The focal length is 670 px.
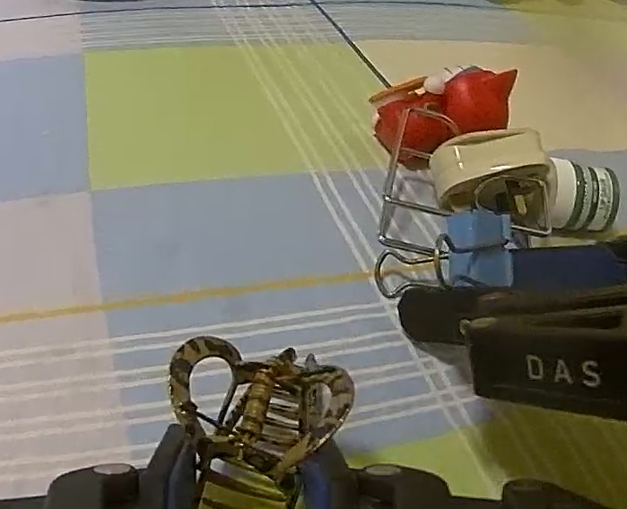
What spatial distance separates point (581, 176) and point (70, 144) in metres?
0.23

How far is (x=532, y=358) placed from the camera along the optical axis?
0.14 metres

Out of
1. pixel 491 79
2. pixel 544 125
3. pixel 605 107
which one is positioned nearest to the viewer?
pixel 491 79

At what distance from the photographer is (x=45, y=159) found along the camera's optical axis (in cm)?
29.1

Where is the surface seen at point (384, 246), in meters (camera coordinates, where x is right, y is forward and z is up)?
(0.029, 0.272, 0.003)

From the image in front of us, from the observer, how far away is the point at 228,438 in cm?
14.0

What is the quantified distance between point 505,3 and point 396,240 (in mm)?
356

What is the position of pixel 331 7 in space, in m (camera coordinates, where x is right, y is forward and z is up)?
(0.015, 0.476, 0.183)

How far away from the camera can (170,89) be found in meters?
0.35

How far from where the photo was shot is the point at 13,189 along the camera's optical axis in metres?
0.27

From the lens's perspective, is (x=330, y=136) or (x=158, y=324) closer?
(x=158, y=324)

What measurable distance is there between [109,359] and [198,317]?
0.115ft

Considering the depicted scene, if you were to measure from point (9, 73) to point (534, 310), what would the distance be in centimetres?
32.2

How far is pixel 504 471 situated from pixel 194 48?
12.20 inches

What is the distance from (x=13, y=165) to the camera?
28.4 centimetres

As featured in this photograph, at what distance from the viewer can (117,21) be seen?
421 millimetres

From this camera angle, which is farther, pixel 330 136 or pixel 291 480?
pixel 330 136

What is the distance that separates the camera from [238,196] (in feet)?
0.94

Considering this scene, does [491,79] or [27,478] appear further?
[491,79]

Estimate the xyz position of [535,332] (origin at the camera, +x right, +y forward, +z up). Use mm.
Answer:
(51, 146, -17)

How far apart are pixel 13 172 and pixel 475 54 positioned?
1.018 feet

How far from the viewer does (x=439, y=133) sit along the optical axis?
31.0 centimetres

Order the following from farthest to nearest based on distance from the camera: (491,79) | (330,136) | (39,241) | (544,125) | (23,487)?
(544,125) > (330,136) > (491,79) > (39,241) > (23,487)
